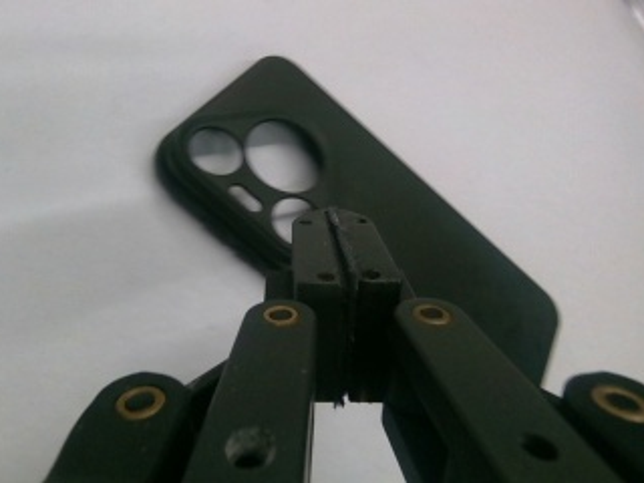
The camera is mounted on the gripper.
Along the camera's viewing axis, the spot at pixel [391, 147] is 20 centimeters out.
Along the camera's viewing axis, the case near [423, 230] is 17 centimeters out.
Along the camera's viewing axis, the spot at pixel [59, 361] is 11 centimeters out.
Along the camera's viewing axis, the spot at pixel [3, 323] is 11 centimeters out.
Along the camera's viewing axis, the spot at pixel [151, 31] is 16 centimeters out.
